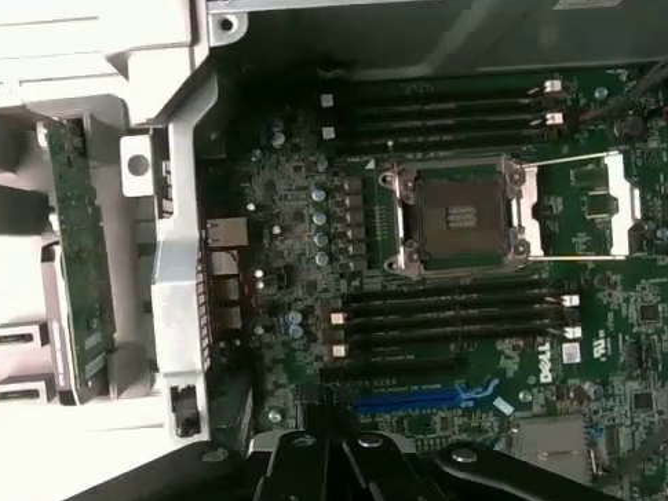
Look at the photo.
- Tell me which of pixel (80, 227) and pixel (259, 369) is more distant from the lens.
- pixel (259, 369)
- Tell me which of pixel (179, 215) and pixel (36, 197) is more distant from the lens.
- pixel (36, 197)
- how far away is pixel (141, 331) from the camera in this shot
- 36.2 cm
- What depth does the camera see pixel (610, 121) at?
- 36.8 cm
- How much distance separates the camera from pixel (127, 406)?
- 36.1 cm
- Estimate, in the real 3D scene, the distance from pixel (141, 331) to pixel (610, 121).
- 34.4 cm
